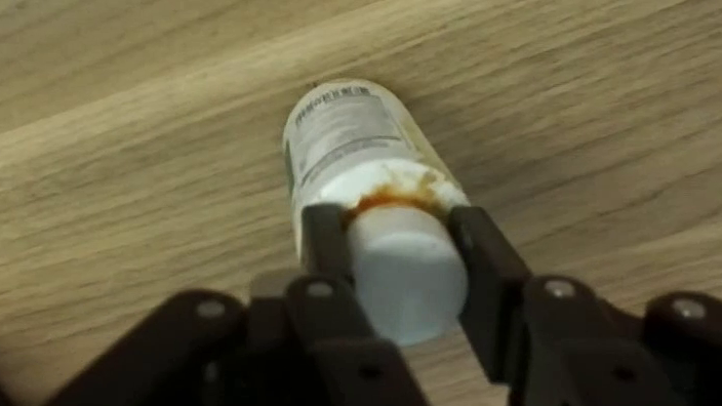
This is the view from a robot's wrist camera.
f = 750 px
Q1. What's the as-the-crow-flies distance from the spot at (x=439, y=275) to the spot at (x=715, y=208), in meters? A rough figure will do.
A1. 0.14 m

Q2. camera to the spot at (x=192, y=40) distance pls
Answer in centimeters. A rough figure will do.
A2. 23 cm

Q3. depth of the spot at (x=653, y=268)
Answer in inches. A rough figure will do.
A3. 11 in

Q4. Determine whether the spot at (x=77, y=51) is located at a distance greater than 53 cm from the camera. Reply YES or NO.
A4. NO

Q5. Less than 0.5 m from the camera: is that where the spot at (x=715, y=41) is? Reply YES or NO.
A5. YES

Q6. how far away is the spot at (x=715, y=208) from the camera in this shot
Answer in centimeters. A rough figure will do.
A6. 26 cm

